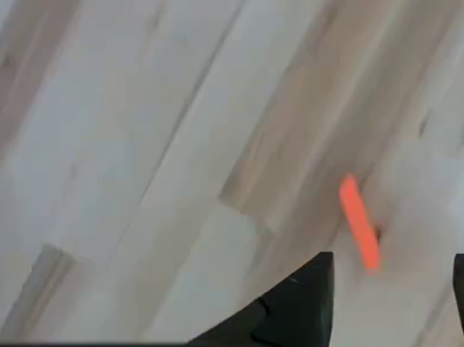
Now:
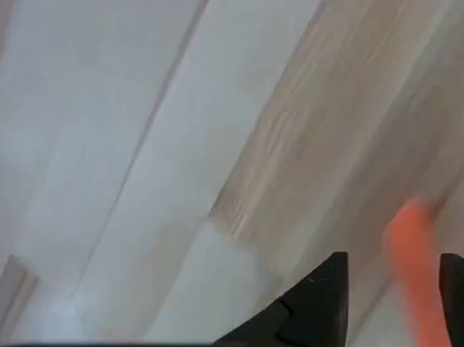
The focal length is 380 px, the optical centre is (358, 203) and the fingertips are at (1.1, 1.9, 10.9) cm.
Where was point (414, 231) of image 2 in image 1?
[351, 198]
